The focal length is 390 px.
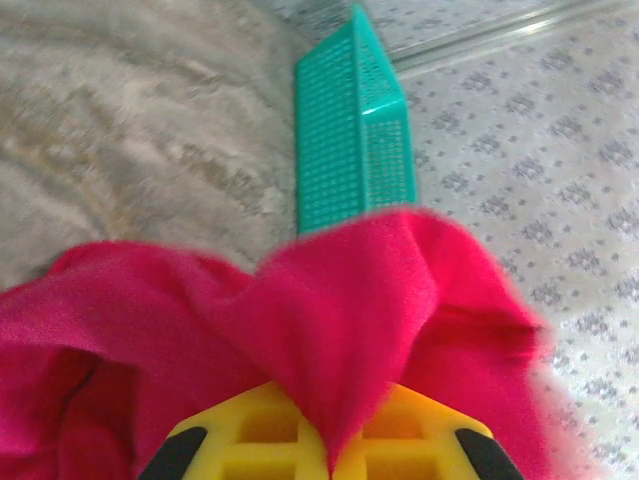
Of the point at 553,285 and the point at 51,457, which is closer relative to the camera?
the point at 51,457

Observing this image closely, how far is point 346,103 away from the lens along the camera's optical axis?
0.464 m

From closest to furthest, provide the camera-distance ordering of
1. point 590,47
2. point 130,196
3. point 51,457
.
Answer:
point 51,457 → point 130,196 → point 590,47

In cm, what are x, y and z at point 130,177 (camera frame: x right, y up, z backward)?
(-13.9, 4.5, -27.9)

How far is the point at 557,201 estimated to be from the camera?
68.0 cm

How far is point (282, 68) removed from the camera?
0.509 m

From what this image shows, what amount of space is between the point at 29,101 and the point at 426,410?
26.7cm

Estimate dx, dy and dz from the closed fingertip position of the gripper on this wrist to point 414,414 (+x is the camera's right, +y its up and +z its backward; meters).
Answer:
(0.014, 0.005, 0.025)

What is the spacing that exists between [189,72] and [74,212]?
6.88 inches

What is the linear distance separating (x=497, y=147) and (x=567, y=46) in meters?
0.193

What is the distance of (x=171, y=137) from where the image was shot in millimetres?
319

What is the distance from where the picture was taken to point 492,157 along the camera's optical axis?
0.718 meters

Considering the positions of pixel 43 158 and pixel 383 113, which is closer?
pixel 43 158

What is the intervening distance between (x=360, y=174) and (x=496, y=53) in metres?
0.464

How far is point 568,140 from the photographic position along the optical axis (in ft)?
2.184

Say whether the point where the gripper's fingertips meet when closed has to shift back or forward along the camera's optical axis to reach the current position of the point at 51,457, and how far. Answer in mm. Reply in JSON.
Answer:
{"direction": "forward", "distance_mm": 96}

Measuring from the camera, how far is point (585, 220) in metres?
0.664

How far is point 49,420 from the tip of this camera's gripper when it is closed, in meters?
0.174

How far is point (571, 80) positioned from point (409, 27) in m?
0.289

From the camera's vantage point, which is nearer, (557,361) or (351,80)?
(351,80)

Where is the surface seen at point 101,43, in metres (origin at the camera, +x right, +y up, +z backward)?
(-0.155, 0.137, -0.270)

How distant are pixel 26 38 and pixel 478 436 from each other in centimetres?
29.7

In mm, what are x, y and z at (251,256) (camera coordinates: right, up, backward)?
(-74, -16, -398)

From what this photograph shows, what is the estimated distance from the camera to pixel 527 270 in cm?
70.8

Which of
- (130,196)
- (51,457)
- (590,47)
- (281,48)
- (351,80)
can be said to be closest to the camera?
(51,457)

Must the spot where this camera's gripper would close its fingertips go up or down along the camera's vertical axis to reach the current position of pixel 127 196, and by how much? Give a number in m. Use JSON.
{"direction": "up", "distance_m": 0.066}

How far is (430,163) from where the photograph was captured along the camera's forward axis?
765mm
